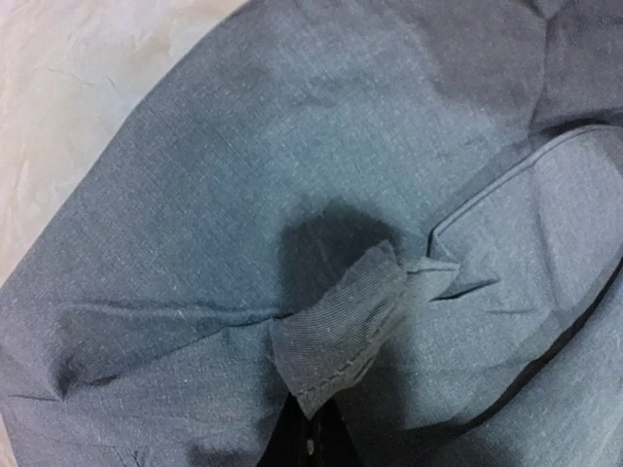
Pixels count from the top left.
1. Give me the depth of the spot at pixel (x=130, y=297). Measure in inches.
4.0
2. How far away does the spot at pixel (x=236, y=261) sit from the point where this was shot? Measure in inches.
4.0
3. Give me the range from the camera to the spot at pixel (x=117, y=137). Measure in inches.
4.3
